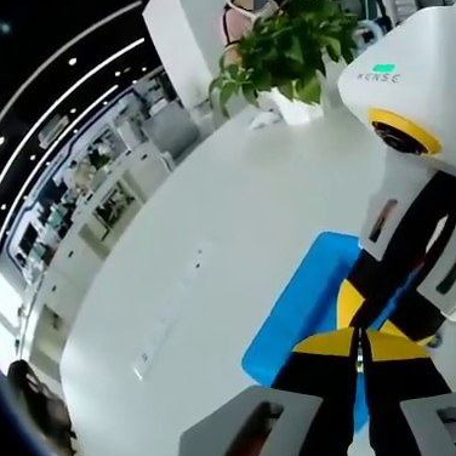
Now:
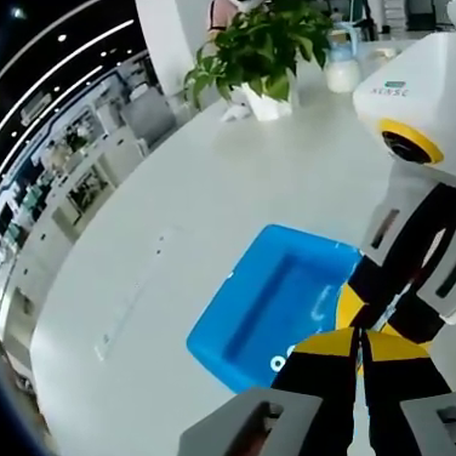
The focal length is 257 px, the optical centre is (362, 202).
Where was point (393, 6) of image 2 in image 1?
[404, 2]
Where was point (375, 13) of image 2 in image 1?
[388, 11]
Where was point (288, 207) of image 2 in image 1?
[335, 213]
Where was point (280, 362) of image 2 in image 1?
hidden
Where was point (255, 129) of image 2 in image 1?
[286, 134]
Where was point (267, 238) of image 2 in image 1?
[321, 246]
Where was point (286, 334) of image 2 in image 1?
hidden
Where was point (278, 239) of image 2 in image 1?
[332, 246]
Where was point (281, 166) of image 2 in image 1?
[322, 170]
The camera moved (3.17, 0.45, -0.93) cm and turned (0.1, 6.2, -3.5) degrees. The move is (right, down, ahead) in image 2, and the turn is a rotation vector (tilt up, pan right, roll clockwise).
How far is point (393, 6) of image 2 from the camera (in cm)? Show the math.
Match in image 1: (404, 2)
Lens distortion: too large to triangulate
Depth ≈ 442.6 cm
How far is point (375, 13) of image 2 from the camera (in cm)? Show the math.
Match in image 1: (388, 11)
Lens distortion: too large to triangulate
Depth ≈ 447.0 cm
